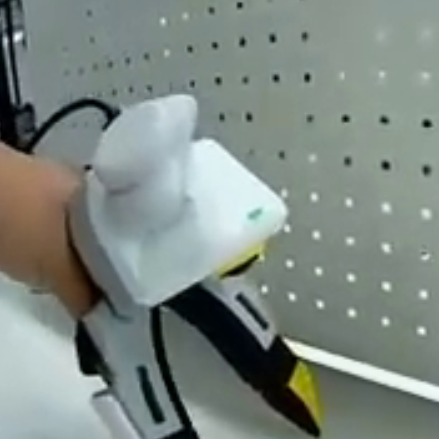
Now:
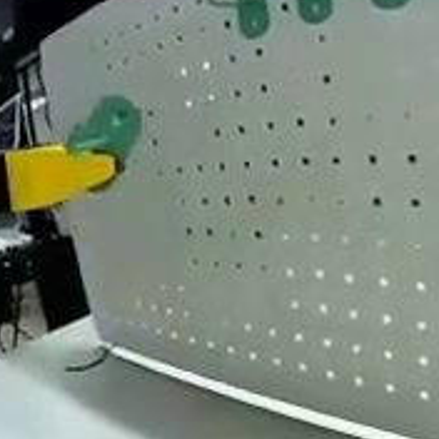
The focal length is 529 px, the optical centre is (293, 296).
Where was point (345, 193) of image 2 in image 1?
[320, 112]
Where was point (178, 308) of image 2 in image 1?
hidden
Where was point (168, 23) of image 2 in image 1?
out of view
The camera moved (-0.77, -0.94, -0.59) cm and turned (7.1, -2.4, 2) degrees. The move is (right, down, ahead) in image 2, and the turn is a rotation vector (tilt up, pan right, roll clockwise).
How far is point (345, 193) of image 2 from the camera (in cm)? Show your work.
In image 1: (320, 112)
Lens distortion: too large to triangulate
Depth by eye ≈ 32.6 cm
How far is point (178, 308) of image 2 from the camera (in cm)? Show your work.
In image 1: hidden, so can't triangulate
Depth by eye ≈ 48.2 cm
